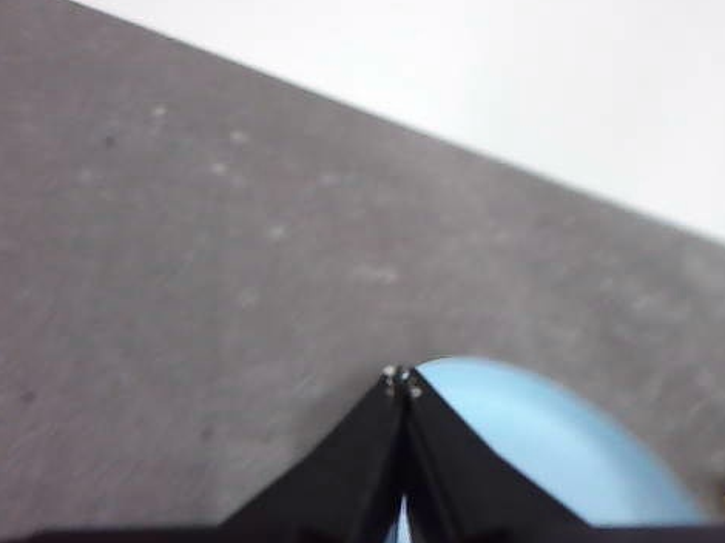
Please report the distance between the lens and the point at (310,114).
Answer:
72.4 cm
Between the point at (446,292) and the point at (582,529), what's the distance?
Answer:
47.0 cm
The point at (184,26) is how far from the camera?
Answer:
73.2 cm
Please tell me whether the point at (374,73) or the point at (446,292) is farther from the camera.
Answer:
the point at (374,73)
Quick one: depth of the point at (582,529)?
Answer:
5.7 cm
What depth does the camera see the point at (644,310) at?
Answer:
67.0 cm
what is distance of the point at (30,355) to the camera
Answer:
30.8 cm
How much is the distance from the point at (184,26) to the point at (374,73)?
Answer:
20.9 cm
